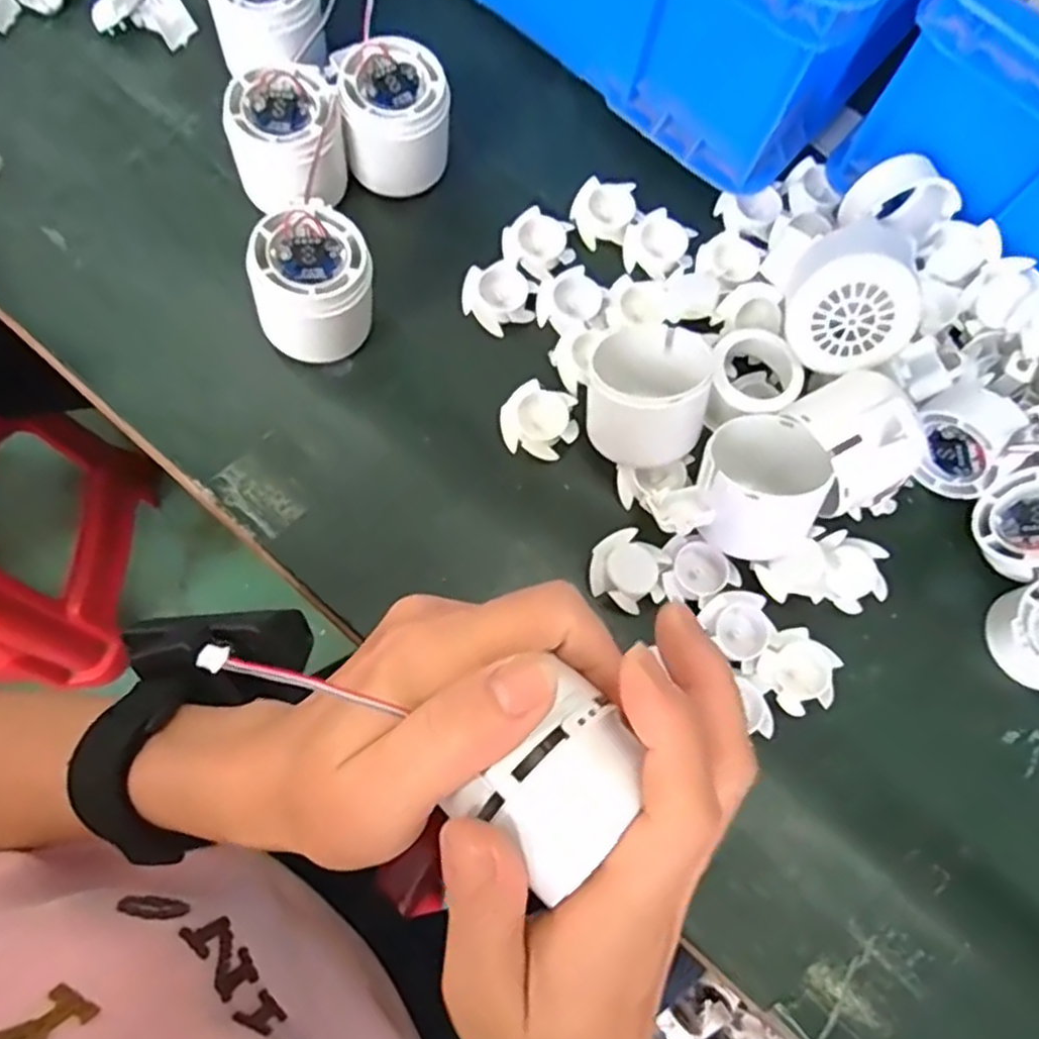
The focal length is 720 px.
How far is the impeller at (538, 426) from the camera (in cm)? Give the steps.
Endpoints: (536, 380), (537, 459)
Real span ≈ 4.2 cm
Apparent span = √((537 - 536)² + (459 - 380)²) = 79 px
Depth = focal length · real span / apparent span = 720 · 4.2 / 79 = 38.3 cm
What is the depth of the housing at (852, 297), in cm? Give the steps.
Endpoints: (854, 222), (854, 370)
Real span ≈ 7.4 cm
Apparent span = 370 - 222 = 148 px
Depth = focal length · real span / apparent span = 720 · 7.4 / 148 = 36.0 cm
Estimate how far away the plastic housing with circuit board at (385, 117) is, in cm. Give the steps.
Endpoints: (392, 35), (392, 198)
Real span ≈ 9.0 cm
Apparent span = 198 - 35 = 163 px
Depth = focal length · real span / apparent span = 720 · 9.0 / 163 = 39.8 cm
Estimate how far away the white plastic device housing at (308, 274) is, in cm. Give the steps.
Endpoints: (313, 202), (313, 365)
Real span ≈ 8.3 cm
Apparent span = 365 - 202 = 163 px
Depth = focal length · real span / apparent span = 720 · 8.3 / 163 = 36.7 cm
